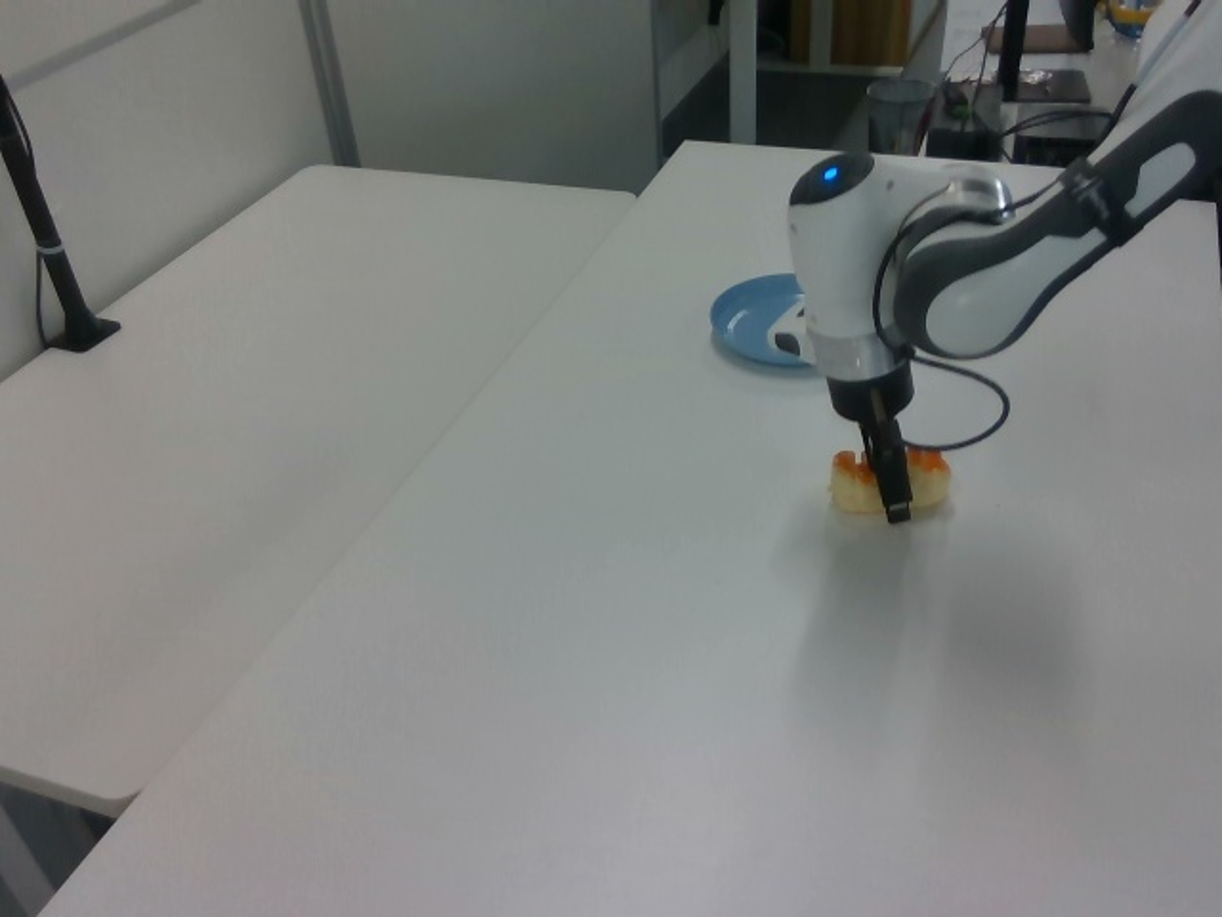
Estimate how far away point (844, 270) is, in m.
0.930
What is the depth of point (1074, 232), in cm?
81.4
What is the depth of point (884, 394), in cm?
101.8
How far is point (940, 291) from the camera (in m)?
0.845
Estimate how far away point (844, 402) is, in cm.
103.5
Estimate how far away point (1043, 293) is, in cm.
84.3
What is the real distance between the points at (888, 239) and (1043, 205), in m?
0.138
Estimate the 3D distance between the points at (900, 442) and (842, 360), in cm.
12.0
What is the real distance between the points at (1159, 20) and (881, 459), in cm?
40.1
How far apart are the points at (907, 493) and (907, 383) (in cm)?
10.0
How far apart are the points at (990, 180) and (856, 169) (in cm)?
11.2
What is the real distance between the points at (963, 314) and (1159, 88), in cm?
19.4
